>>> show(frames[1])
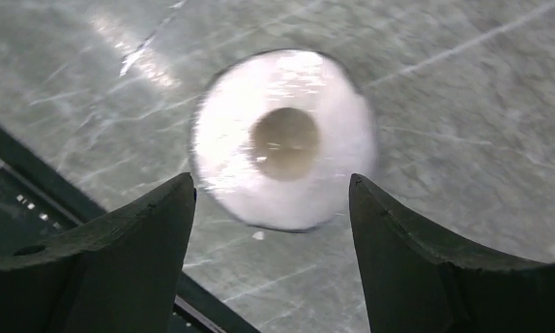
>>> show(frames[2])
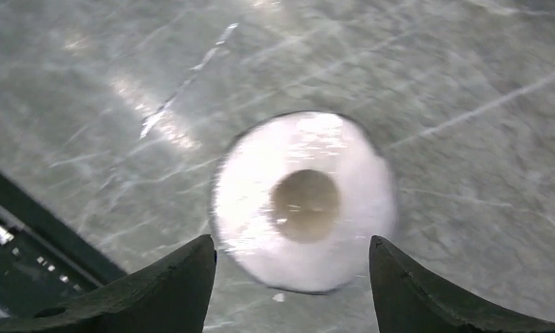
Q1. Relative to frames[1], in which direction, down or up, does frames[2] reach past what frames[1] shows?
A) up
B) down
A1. A) up

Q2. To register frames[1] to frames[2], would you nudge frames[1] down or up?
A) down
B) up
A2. A) down

